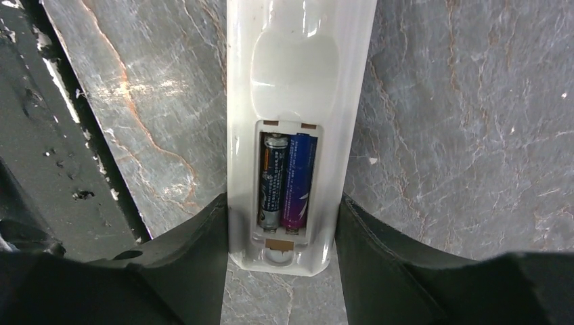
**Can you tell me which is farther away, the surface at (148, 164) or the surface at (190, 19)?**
the surface at (148, 164)

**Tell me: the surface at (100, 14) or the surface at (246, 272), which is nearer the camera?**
the surface at (100, 14)

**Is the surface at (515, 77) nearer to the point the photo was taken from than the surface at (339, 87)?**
no

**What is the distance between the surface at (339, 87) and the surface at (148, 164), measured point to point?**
9.5 cm

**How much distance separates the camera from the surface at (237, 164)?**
11.6 cm

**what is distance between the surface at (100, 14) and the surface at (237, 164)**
7.3 cm

